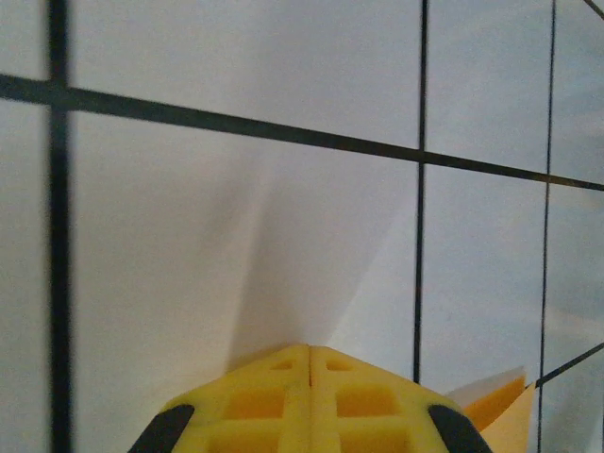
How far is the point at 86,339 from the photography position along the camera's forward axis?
0.067m

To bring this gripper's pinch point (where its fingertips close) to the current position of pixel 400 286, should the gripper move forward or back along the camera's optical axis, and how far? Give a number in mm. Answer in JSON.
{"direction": "forward", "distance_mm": 23}

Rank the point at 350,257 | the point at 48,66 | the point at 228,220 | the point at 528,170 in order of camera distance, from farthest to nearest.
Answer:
the point at 528,170 > the point at 350,257 > the point at 228,220 > the point at 48,66

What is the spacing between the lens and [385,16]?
109 millimetres

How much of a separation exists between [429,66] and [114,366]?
4.82 inches

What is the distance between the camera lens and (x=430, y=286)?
126mm

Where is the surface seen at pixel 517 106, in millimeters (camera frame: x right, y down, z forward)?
(93, -52, 158)

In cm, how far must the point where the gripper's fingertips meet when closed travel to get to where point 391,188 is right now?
5.6

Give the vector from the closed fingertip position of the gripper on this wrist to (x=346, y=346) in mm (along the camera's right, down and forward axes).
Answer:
(12, -1, 11)

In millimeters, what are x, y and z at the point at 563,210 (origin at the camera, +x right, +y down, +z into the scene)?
(137, -9, 192)

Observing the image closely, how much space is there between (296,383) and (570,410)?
21.6 centimetres

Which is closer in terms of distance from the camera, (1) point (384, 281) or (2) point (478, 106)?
(1) point (384, 281)

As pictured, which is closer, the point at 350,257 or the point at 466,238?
the point at 350,257

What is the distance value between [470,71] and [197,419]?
141 mm

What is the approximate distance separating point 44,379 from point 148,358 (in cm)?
1.7

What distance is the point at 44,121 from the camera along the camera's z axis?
6.2 centimetres

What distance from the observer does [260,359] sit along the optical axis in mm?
88

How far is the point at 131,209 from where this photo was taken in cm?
7.0

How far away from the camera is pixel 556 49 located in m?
0.179

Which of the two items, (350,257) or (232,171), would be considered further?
(350,257)

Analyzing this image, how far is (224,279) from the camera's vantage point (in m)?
0.082

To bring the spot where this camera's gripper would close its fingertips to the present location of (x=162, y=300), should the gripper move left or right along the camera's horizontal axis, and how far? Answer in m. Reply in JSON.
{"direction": "left", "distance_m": 0.029}

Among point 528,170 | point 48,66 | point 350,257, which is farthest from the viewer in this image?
point 528,170

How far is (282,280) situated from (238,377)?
0.025 metres

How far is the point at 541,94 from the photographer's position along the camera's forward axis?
17.1cm

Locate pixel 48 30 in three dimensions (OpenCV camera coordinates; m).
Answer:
(-0.042, -0.033, 0.062)

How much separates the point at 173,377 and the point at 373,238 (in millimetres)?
64
